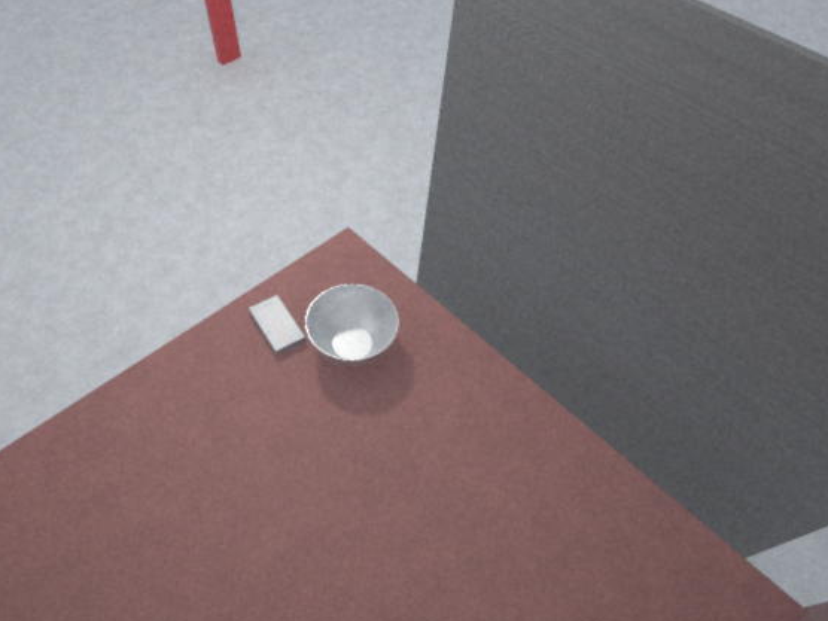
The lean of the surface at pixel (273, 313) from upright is 90 degrees.
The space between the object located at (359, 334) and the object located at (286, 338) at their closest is 27 millimetres.
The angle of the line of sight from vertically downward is 37 degrees.
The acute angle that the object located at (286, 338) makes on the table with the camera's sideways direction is 56 degrees.
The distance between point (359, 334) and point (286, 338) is 152 millimetres.
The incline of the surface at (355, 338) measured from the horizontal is 0 degrees.
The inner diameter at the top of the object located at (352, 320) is 180 millimetres.
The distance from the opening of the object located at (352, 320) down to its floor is 80 millimetres.
